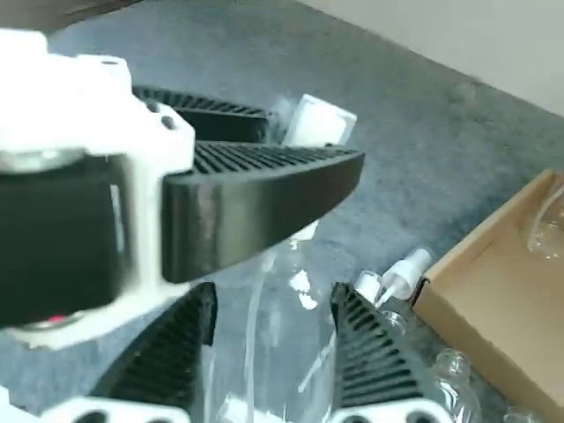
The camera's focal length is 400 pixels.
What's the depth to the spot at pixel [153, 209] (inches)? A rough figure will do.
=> about 3 inches
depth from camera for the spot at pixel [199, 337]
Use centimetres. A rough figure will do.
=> about 10 centimetres
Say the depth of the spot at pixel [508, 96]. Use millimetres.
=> about 465 millimetres
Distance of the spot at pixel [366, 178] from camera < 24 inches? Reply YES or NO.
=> YES
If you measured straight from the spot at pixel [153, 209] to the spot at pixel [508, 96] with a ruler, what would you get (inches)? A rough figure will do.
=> about 20 inches
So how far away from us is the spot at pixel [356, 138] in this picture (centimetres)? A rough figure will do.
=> about 42 centimetres
